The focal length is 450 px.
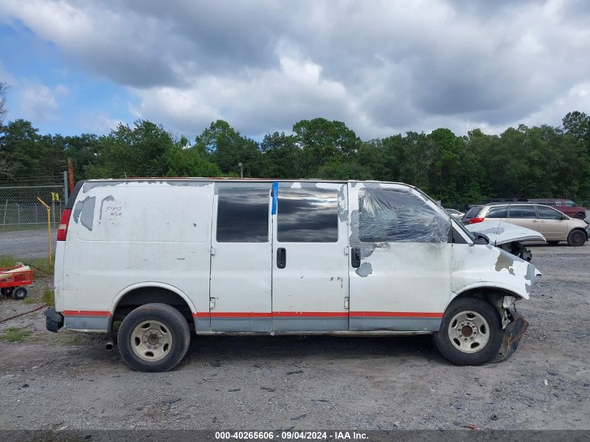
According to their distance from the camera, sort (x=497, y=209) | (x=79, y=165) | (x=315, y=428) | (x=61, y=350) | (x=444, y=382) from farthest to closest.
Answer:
(x=79, y=165), (x=497, y=209), (x=61, y=350), (x=444, y=382), (x=315, y=428)

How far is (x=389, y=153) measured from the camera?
60.7 m

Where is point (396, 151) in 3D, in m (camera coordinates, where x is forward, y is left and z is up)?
(60.53, -13.70, 9.29)

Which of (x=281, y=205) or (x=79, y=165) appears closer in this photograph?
(x=281, y=205)

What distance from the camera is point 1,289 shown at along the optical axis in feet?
28.6

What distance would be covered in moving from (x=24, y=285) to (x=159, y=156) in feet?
121

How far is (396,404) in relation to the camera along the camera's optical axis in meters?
4.15

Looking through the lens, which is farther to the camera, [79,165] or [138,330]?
[79,165]

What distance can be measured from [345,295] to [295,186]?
136 cm

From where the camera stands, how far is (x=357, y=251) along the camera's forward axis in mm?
4961

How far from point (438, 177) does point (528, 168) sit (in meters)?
10.7

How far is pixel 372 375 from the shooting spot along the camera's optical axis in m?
4.84

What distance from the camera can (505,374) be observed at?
479cm

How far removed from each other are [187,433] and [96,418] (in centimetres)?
90

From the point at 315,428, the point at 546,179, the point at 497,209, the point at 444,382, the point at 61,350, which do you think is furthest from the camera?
the point at 546,179

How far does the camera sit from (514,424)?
3.78 meters

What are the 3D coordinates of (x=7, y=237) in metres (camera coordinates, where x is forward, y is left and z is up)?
(13.83, 8.83, -0.49)

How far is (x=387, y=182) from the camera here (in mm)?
5422

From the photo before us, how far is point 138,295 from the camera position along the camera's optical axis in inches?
201

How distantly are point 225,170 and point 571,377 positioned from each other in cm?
5613

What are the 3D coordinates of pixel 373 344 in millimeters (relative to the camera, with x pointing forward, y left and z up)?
(5840, -1023, -1603)

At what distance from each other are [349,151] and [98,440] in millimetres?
72863

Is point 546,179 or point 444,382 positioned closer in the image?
point 444,382
